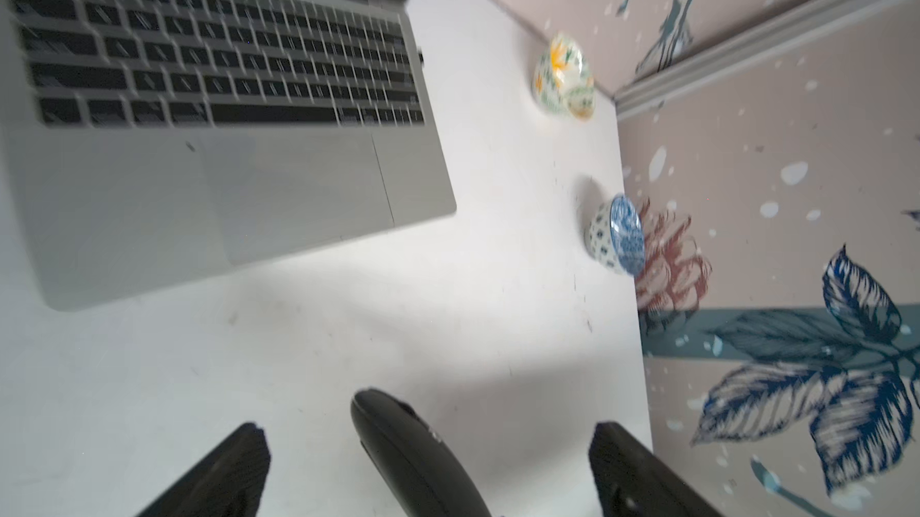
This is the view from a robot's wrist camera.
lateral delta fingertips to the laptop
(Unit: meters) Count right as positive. -0.151
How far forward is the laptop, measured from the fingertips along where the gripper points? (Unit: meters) 0.191
